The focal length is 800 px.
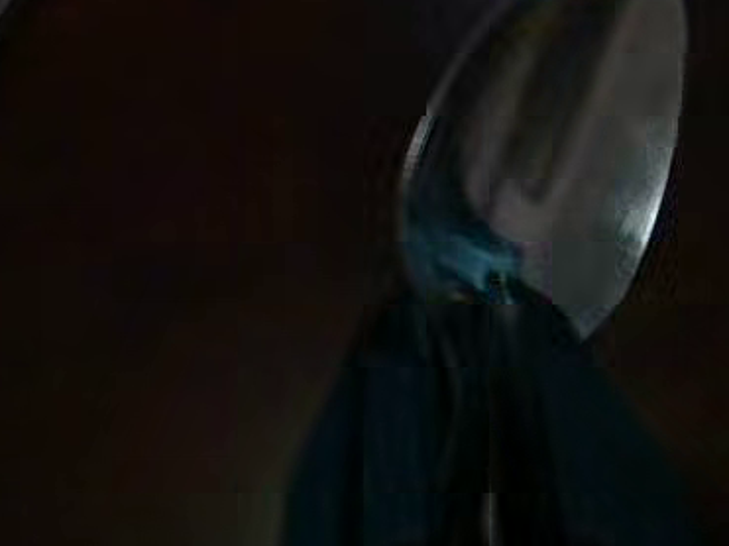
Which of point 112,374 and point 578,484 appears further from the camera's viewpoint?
point 112,374

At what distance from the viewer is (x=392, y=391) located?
0.249 feet

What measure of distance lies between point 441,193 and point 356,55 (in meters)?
0.034

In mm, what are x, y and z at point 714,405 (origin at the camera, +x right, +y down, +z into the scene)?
(48, 18, 110)

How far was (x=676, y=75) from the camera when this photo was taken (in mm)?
116

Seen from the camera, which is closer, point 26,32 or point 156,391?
point 156,391

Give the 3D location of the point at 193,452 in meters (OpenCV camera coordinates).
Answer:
(-0.025, 0.026, 0.120)

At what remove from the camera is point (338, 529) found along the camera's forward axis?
6.8 centimetres

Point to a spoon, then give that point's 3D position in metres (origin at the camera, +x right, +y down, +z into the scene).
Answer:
(560, 120), at (0.029, -0.023, 0.116)

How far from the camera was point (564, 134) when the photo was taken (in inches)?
4.59

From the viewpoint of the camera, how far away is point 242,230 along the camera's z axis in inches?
4.91

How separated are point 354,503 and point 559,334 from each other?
0.038 m

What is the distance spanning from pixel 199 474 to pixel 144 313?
26 mm

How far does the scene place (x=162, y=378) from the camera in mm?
121

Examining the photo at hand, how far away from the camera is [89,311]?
0.459ft

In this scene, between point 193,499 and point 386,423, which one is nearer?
point 386,423

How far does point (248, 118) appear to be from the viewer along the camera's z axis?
0.133 metres
